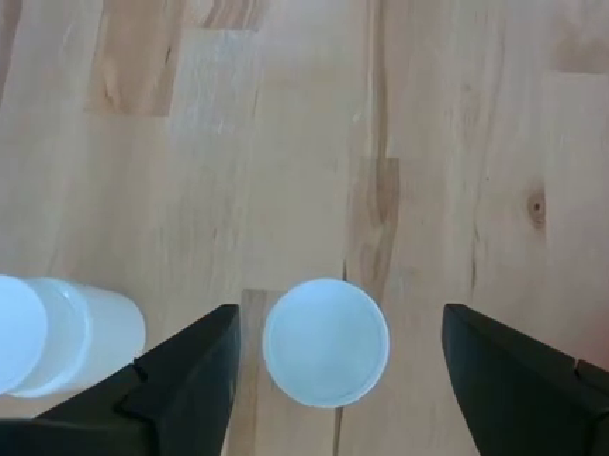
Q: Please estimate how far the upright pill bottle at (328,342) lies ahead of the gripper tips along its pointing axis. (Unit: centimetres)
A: 1.4
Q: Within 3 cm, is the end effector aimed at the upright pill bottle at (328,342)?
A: yes
